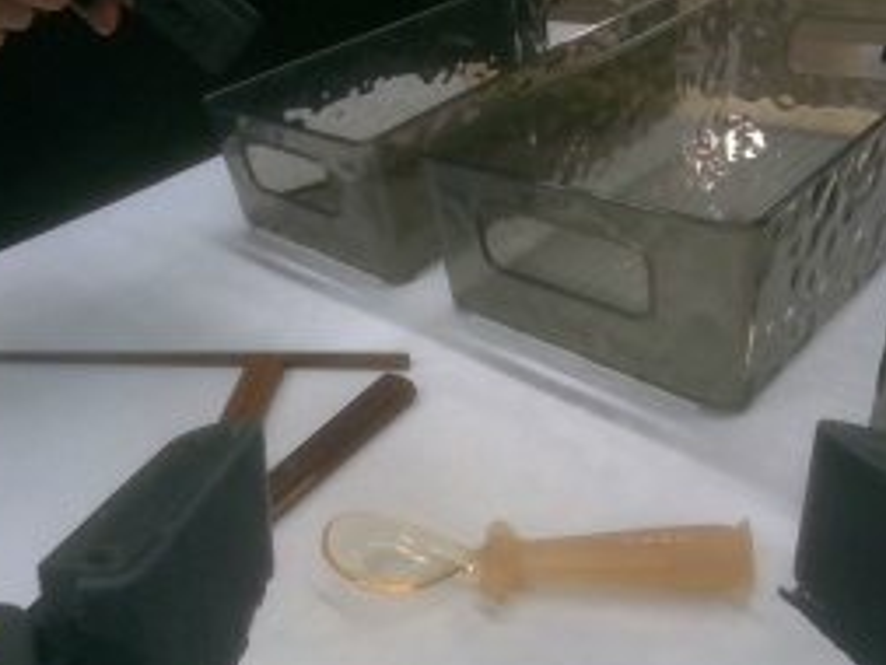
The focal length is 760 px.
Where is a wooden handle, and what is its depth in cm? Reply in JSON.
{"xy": [681, 558], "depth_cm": 22.2}
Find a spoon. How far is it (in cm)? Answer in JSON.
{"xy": [390, 558], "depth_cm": 25.4}
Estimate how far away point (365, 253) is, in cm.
39.1
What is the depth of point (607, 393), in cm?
29.9
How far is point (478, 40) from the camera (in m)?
0.55
